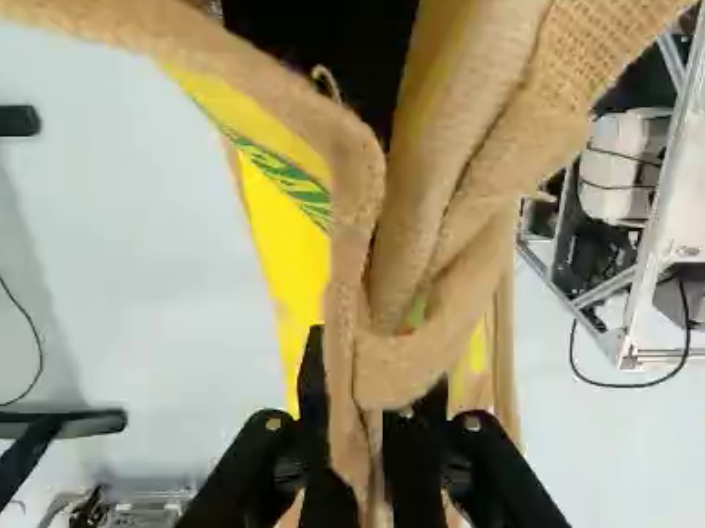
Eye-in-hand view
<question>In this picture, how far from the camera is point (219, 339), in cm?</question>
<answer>126.4 cm from the camera.</answer>
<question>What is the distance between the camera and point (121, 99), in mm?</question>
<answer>Looks like 985 mm.</answer>
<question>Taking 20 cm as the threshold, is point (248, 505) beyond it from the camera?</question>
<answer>No.</answer>
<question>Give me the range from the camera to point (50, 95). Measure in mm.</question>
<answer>983 mm, roughly.</answer>
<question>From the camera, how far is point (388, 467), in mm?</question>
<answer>Point (388, 467) sits about 115 mm away.</answer>
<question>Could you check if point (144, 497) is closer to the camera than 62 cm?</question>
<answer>No.</answer>
